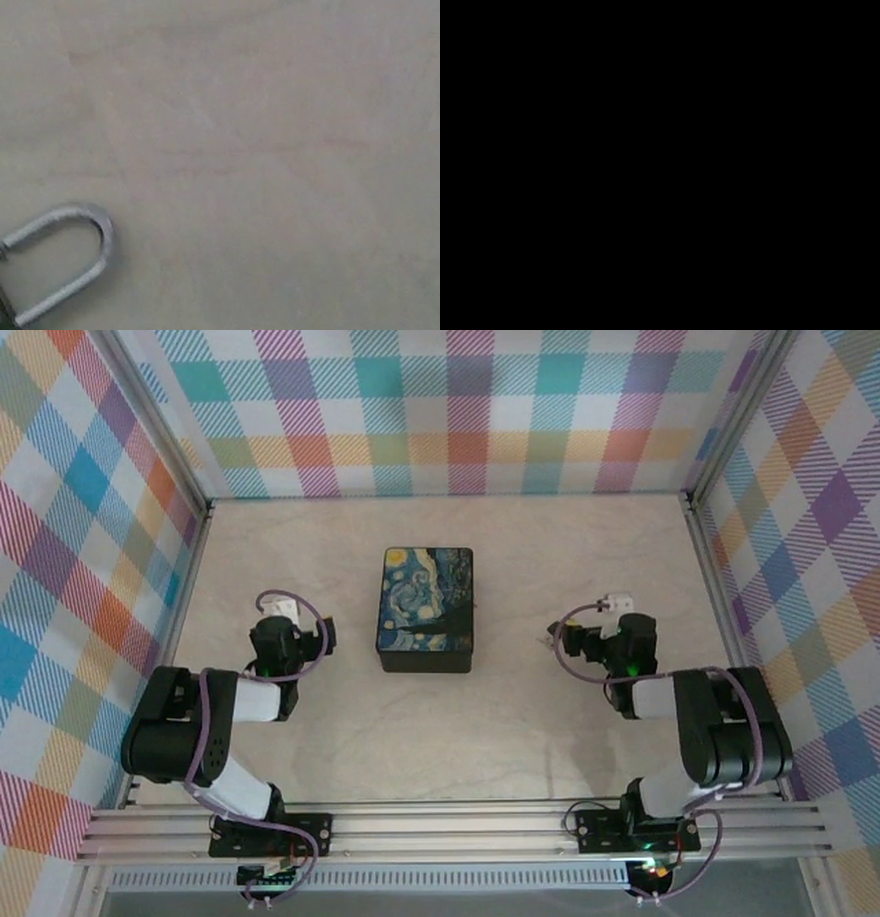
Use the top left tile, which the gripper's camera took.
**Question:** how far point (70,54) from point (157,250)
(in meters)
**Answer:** approximately 0.073 m

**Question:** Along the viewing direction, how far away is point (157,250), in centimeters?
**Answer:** approximately 15.2 cm

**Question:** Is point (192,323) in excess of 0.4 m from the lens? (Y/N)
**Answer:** N

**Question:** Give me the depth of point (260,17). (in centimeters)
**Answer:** approximately 19.1 cm

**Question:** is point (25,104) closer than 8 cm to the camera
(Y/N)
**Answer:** N

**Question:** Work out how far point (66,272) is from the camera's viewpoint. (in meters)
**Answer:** approximately 0.150 m

